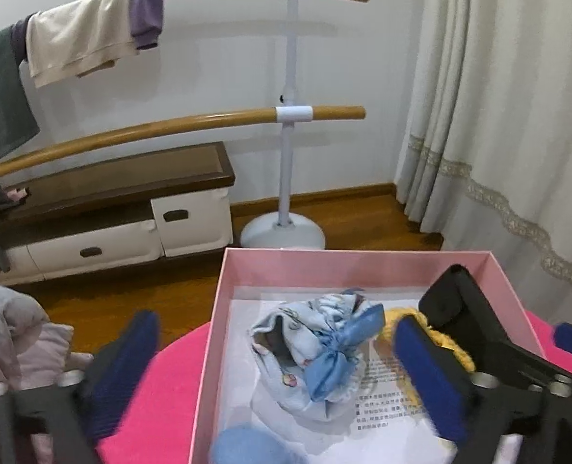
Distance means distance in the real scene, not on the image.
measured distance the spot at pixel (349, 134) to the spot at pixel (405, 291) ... 130.8cm
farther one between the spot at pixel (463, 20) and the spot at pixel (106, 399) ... the spot at pixel (463, 20)
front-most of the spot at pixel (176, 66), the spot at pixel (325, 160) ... the spot at pixel (176, 66)
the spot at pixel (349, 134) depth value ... 147.2cm
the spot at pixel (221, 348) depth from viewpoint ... 22.8cm
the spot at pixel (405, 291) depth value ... 30.6cm
